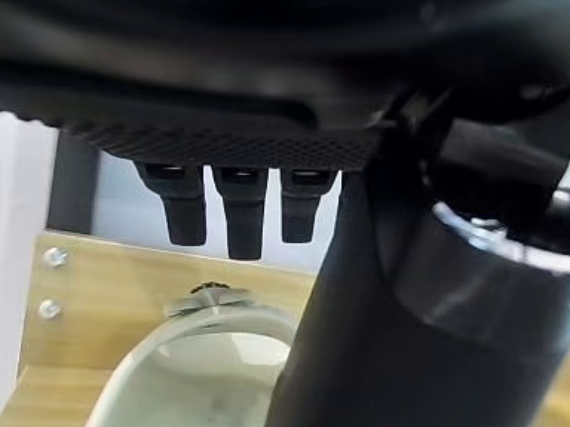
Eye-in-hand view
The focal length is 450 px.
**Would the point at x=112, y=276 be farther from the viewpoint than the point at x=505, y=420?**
yes

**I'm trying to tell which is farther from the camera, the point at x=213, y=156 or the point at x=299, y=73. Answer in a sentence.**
Of the point at x=213, y=156 and the point at x=299, y=73, the more distant from the viewpoint is the point at x=213, y=156.

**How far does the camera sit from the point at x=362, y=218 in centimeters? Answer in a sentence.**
From the viewpoint of this photo, the point at x=362, y=218 is 6.2cm away.

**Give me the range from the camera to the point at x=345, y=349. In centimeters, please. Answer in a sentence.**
The camera is separated from the point at x=345, y=349 by 6.2cm.

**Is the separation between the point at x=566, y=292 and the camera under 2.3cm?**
no

